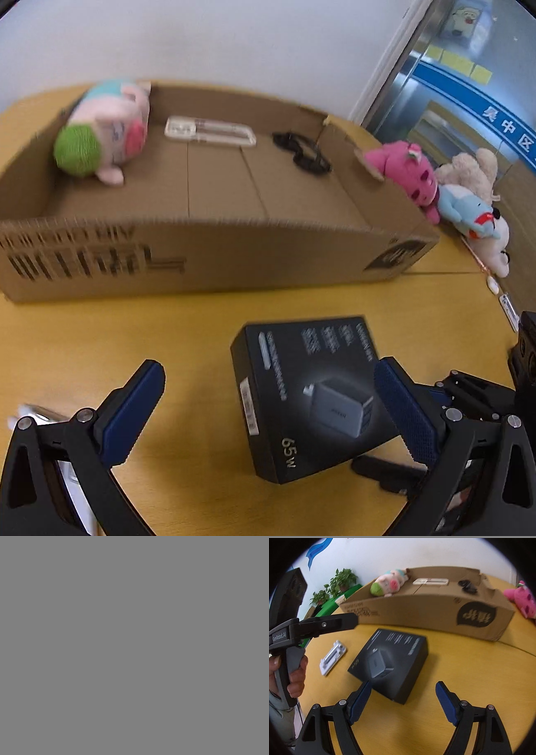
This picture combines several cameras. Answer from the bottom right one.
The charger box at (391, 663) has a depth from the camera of 13.3 centimeters.
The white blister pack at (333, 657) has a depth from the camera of 23.2 centimeters.
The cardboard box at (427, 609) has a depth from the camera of 15.9 centimeters.
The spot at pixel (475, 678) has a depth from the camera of 12.7 centimeters.
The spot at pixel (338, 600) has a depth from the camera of 45.0 centimeters.
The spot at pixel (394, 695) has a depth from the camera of 10.9 centimeters.
